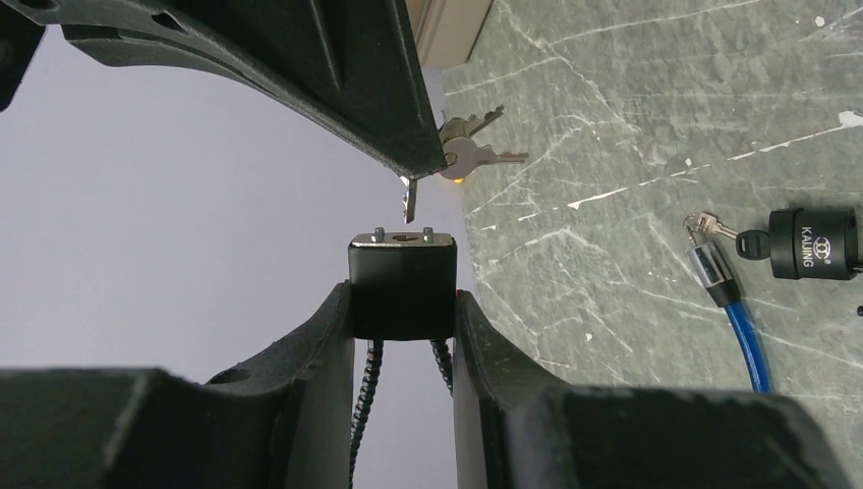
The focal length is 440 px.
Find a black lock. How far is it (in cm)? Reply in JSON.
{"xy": [403, 262], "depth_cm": 13.3}
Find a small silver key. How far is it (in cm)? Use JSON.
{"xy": [708, 224], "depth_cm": 42.9}
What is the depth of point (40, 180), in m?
0.584
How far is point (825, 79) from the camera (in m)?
0.338
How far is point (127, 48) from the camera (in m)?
0.137
